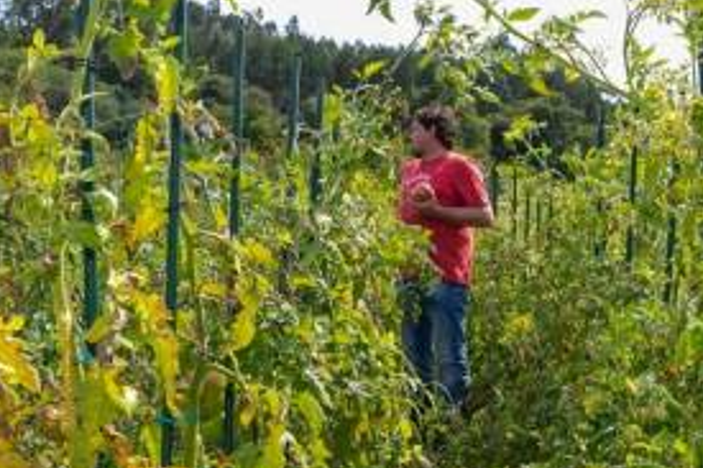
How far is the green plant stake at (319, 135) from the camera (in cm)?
398.2
